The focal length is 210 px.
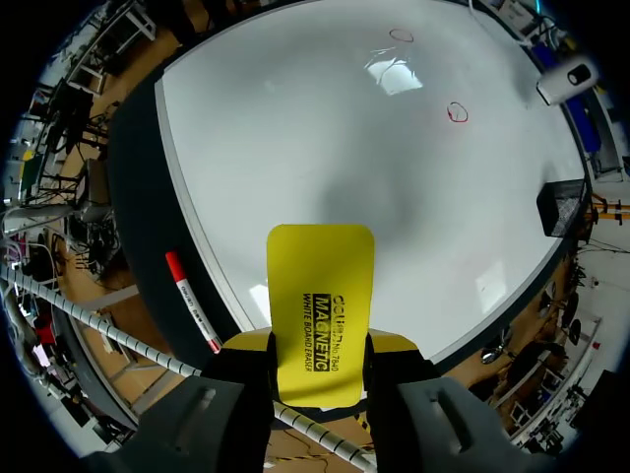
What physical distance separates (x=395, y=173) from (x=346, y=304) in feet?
0.506

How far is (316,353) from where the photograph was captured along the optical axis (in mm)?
87

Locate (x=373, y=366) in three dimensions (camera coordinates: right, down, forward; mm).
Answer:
(21, 50, 70)

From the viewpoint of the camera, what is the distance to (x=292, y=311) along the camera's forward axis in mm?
87

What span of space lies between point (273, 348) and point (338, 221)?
135mm

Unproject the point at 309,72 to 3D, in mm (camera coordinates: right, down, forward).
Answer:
(-12, -196, 182)

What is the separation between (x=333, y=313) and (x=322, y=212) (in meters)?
0.124

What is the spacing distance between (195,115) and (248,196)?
14.0cm

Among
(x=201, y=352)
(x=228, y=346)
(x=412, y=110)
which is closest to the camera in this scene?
(x=228, y=346)

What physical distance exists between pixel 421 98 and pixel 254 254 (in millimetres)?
262

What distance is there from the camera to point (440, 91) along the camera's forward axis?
17.8 centimetres

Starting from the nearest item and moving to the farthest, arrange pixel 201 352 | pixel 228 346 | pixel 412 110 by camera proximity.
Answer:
pixel 228 346, pixel 412 110, pixel 201 352

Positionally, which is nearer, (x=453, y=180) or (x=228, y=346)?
(x=228, y=346)

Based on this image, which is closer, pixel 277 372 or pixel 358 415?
pixel 277 372

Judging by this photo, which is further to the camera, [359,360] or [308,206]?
[308,206]

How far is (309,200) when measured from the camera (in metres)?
0.195

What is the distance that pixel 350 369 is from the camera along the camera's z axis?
0.087 metres

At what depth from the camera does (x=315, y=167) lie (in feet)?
0.630

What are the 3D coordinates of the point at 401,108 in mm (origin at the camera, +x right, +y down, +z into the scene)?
(90, -147, 184)

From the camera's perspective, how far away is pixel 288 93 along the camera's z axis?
0.186 meters

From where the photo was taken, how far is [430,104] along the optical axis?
0.181m

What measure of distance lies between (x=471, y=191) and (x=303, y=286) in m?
0.221

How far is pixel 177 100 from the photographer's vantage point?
187mm
